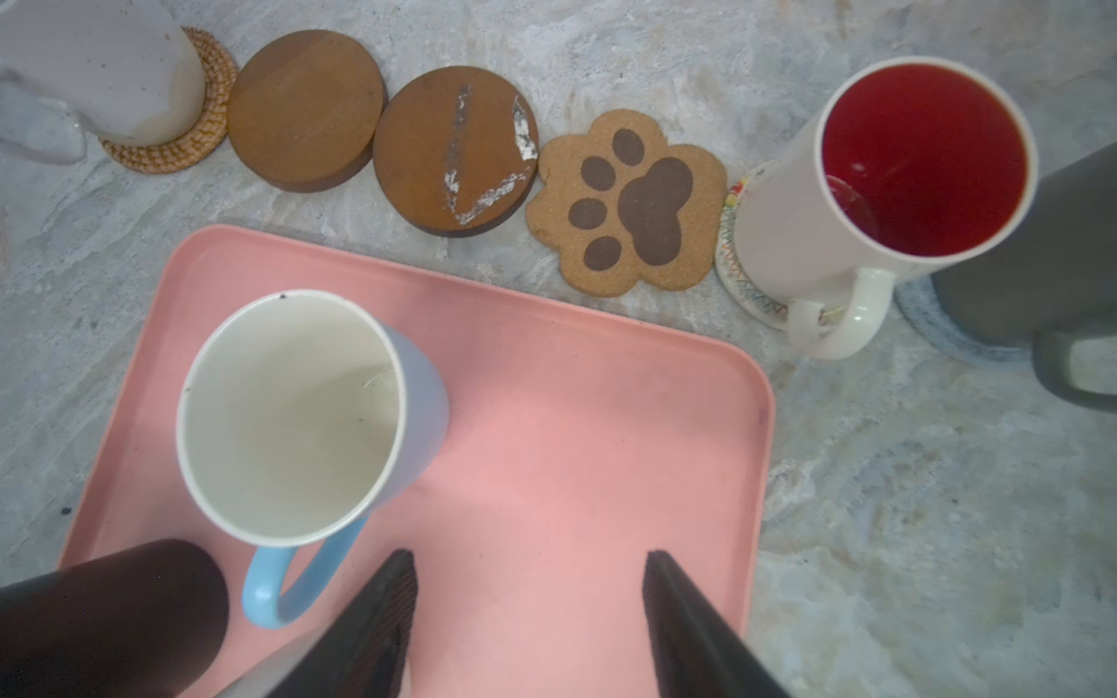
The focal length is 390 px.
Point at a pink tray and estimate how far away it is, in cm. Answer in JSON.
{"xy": [573, 422], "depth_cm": 23.7}
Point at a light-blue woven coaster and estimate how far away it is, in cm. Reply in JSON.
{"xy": [932, 328], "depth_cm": 23.2}
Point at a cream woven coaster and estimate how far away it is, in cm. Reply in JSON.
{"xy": [732, 260], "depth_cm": 24.7}
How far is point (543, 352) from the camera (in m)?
0.244
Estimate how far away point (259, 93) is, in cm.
27.2
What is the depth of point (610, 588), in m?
0.222
